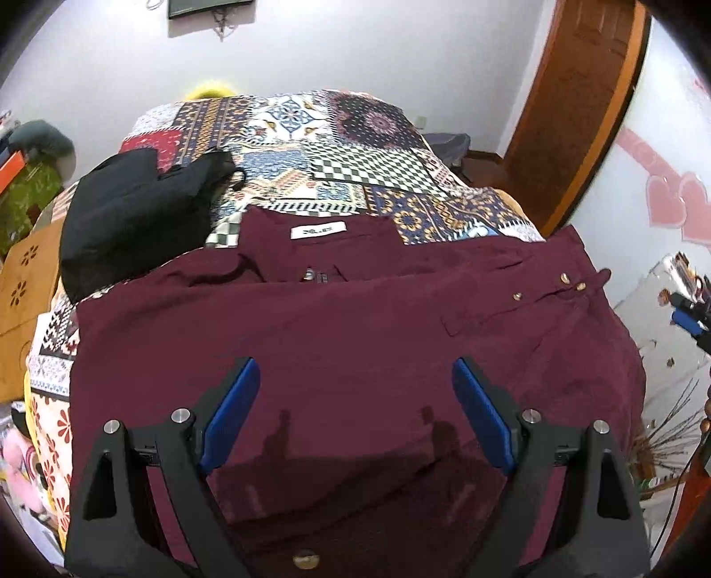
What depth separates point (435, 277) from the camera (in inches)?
10.81

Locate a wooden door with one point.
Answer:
(573, 110)

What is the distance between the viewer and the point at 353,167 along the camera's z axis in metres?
0.414

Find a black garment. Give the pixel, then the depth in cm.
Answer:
(133, 213), 20.9 cm

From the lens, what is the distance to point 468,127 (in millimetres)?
1638

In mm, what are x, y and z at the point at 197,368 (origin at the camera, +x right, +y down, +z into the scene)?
(-127, 65, 184)

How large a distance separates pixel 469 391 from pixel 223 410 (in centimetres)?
8.8

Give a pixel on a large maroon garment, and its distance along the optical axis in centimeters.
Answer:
[355,329], 23.3 centimeters

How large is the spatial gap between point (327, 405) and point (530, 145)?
222.3cm

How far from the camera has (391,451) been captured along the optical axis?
14.9cm

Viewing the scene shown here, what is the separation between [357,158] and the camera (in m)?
0.468

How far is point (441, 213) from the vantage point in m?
0.426

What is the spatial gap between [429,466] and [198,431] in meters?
0.130

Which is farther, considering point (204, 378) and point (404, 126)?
point (404, 126)

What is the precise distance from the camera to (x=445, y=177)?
55.8 cm

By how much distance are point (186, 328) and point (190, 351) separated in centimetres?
2.5

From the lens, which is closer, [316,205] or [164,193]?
[164,193]

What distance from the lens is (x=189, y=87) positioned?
0.856m

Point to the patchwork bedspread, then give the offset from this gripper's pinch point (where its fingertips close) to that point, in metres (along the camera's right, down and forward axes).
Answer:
(311, 133), offset (-0.099, -0.374, 0.399)

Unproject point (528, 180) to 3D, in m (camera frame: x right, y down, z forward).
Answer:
(1.311, -0.817, 1.669)

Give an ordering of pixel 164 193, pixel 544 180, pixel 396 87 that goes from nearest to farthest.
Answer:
pixel 164 193 → pixel 396 87 → pixel 544 180
